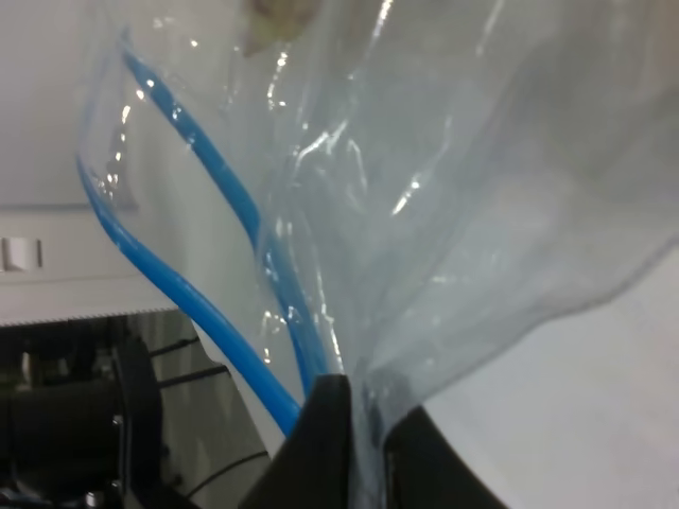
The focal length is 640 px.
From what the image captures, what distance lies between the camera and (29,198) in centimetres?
85.1

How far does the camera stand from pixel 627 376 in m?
0.16

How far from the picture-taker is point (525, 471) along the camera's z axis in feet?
0.65

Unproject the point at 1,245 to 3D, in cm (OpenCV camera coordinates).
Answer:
(-67.3, -1.9, 129.2)

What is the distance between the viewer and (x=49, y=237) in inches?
51.81

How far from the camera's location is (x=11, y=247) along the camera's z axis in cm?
130.0

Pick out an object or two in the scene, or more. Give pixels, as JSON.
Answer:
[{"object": "zipper strip", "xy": [212, 171]}]

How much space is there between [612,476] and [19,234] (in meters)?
1.39

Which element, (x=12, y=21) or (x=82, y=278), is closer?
(x=12, y=21)

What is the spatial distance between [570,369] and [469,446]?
58 millimetres

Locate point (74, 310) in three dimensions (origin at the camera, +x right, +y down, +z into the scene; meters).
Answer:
(-0.543, 0.112, 1.326)

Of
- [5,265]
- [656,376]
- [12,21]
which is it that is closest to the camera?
[656,376]

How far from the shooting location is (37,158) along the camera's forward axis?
0.81 metres

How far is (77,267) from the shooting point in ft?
4.36

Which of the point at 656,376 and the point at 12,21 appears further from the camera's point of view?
the point at 12,21

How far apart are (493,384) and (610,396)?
1.59 inches

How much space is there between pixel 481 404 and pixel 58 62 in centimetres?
69.0

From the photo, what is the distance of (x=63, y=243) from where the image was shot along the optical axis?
1321 millimetres
